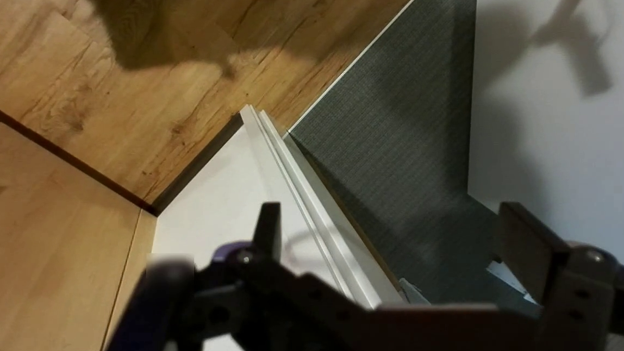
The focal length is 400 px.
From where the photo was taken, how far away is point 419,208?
1.636 metres

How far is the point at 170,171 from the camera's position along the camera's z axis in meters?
1.363

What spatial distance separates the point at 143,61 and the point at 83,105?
0.752ft

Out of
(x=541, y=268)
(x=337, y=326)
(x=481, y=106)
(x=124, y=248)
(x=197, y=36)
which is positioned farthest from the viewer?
(x=481, y=106)

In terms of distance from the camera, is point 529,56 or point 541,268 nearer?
point 541,268

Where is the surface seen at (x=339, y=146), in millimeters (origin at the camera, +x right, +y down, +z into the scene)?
(99, -104, 1445)

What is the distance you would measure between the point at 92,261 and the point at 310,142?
0.769 meters

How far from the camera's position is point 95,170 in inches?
51.13

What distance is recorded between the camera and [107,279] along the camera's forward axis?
914 millimetres

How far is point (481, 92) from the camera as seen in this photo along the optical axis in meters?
1.421

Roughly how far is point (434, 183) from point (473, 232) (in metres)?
0.346

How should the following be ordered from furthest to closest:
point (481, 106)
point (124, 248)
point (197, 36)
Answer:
point (481, 106), point (197, 36), point (124, 248)

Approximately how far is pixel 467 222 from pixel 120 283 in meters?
1.371

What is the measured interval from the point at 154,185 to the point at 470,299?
1523mm

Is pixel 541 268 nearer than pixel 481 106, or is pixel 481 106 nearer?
pixel 541 268

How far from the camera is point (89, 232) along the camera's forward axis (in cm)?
101.2

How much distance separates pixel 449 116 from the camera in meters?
1.504

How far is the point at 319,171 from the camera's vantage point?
1.455 metres

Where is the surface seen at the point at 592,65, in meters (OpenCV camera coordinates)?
(0.690, -0.271, 0.980)

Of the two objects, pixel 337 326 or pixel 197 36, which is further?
pixel 197 36

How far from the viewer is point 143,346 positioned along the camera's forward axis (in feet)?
0.269

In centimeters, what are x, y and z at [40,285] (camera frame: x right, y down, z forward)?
(-51.0, 20.7, 75.1)

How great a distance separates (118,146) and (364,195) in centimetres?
88.5
